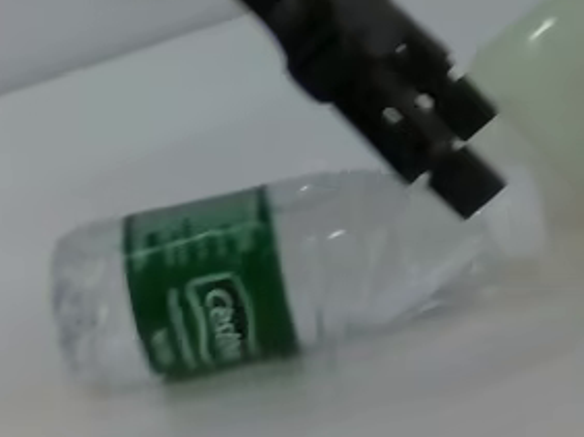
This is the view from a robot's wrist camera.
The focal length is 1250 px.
What's the bottle's width in m? Reply in plain English. 0.060 m wide.
The length of the bottle is what in m? Reply in plain English. It measures roughly 0.174 m.
At what distance from the camera does the bottle appear in m? Reply in plain English. It's roughly 0.432 m from the lens.
